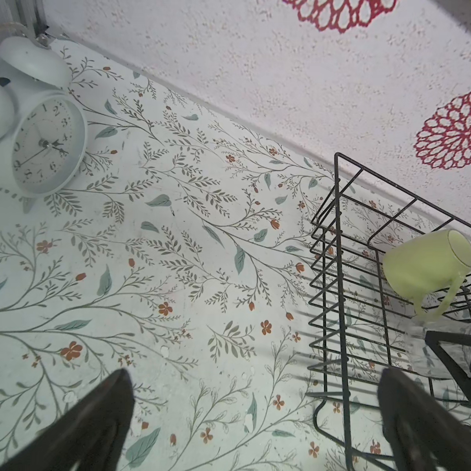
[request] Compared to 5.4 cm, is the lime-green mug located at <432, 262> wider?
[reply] yes
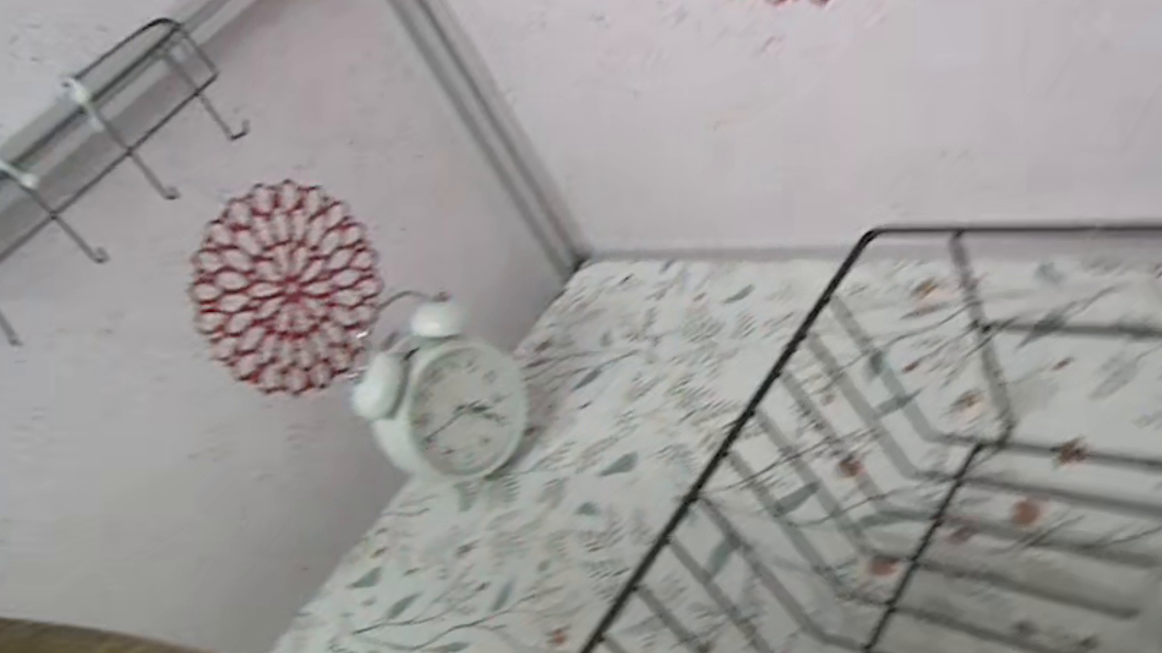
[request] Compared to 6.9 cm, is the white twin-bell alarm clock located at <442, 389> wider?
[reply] yes
